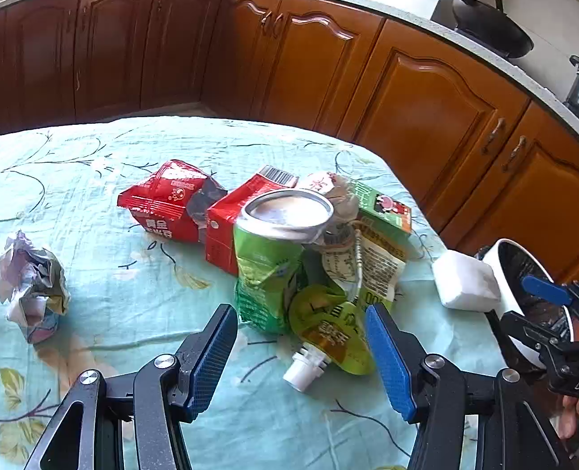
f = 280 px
The green juice box seen at column 384, row 208 appears at a camera distance of 25.0 cm.
Between the point at column 202, row 135 and the crushed green can seen at column 267, row 257, the one closer to the camera is the crushed green can seen at column 267, row 257.
The red wrapper seen at column 164, row 204 sits 17.0 cm from the camera.
The camera's distance to the green spouted pouch seen at column 334, row 338 comes out to 15.0 cm.
The range offset of the point at column 410, row 24 beyond the point at column 157, row 352 is 37.8 cm.
From the lens, the teal flowered cloth seen at column 267, row 459 is about 11.0 cm away.
Seen from the camera, the point at column 99, row 190 lies at a depth of 20.2 cm.
Given the point at column 268, row 14 and the point at column 400, row 205, the farther one from the lens is the point at column 268, row 14.
